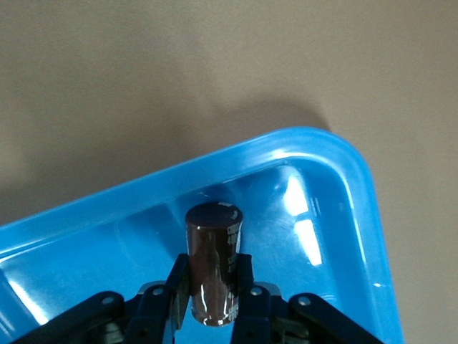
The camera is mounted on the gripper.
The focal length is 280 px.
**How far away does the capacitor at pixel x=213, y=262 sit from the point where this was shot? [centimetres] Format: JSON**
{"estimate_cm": 13.3}

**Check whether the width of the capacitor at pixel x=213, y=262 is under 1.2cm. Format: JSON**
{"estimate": false}

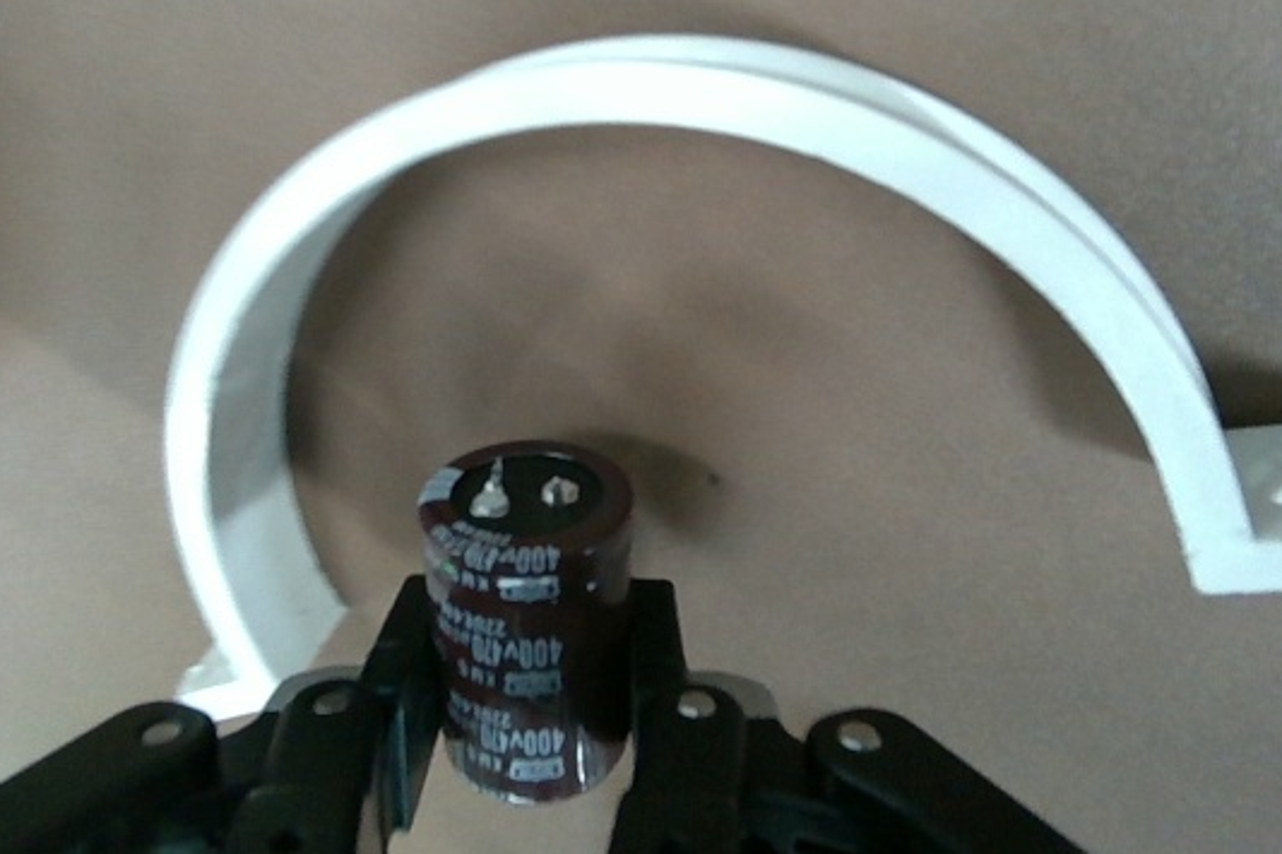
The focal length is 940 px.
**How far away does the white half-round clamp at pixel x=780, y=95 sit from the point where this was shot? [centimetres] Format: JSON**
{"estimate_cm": 10.4}

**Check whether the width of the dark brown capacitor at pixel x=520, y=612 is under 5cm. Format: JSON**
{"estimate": true}

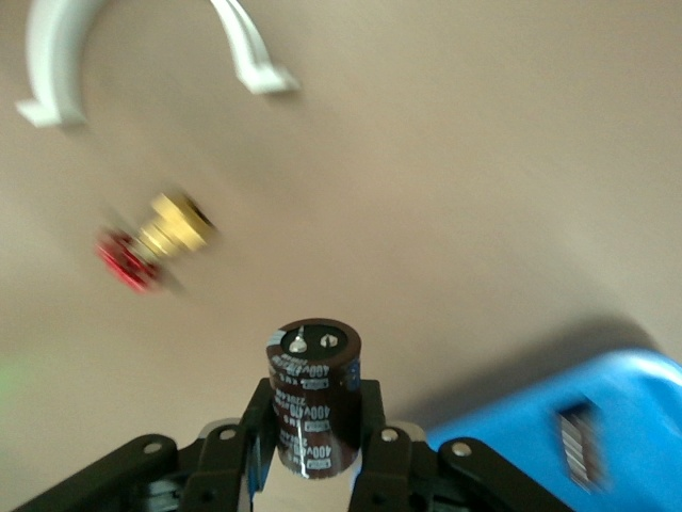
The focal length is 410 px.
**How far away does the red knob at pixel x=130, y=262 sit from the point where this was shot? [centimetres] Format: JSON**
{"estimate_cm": 31.1}

